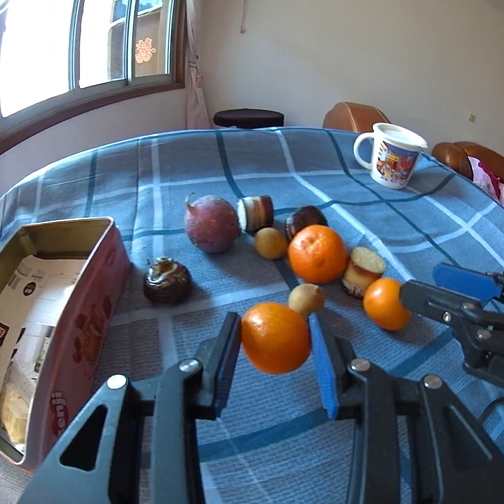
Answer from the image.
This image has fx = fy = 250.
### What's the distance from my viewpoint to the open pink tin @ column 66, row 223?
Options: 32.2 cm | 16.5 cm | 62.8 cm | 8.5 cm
16.5 cm

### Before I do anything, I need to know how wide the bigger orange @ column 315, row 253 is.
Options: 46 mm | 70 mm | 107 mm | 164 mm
46 mm

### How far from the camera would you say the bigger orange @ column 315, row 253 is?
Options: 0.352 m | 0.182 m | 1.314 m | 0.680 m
0.182 m

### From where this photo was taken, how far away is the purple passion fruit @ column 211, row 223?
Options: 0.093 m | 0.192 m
0.192 m

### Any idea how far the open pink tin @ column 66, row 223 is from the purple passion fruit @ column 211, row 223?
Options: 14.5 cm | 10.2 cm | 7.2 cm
14.5 cm

